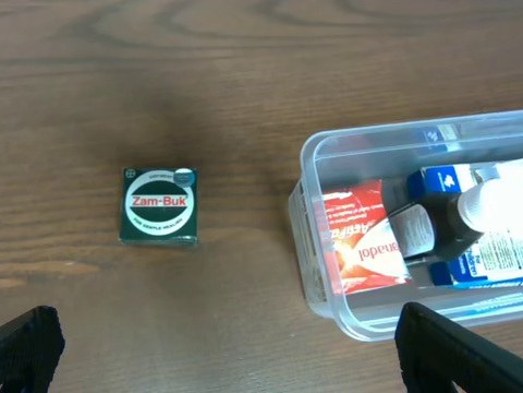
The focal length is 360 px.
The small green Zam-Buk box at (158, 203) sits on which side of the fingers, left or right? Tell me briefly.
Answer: Left, that's it.
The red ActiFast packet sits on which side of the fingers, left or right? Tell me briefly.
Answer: Right, that's it.
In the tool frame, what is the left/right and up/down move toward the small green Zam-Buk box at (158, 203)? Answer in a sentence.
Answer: It's 0.05 m left and 0.06 m down in the gripper's frame.
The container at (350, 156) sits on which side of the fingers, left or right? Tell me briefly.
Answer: Right, that's it.
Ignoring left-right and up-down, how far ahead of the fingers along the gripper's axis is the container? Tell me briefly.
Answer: Roughly 0.18 m.
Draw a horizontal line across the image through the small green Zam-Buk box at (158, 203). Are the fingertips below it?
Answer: Yes.
